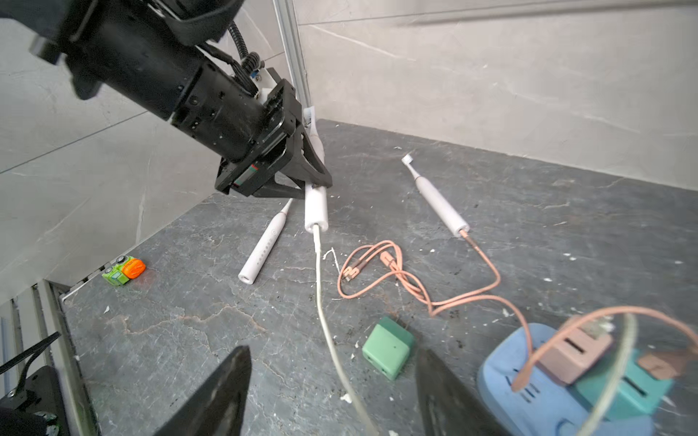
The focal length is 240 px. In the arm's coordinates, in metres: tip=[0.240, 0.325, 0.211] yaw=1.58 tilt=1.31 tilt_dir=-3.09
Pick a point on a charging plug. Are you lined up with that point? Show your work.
Charging plug: at (575, 353)
Going straight down, the gripper lands: below the image
Error right in the image ~ 0.162 m
Error up in the image ~ 0.039 m
Image right, in the arm's axes = (cos(yaw), sin(yaw)) = (cos(1.58), sin(1.58)) = (-0.009, 1.000)
Image up, in the arm's axes = (-sin(yaw), cos(yaw)) = (-1.000, -0.009)
Move = error right * image right + error up * image up = 0.162 * (-0.009, 1.000) + 0.039 * (-1.000, -0.009) = (-0.040, 0.162) m
New position = tip + move = (0.240, 0.325) + (-0.040, 0.162) = (0.200, 0.487) m
Distance to move = sqrt((-0.040)**2 + 0.162**2) = 0.167 m
Lined up (within 0.02 m)? 0.167 >= 0.02, so no
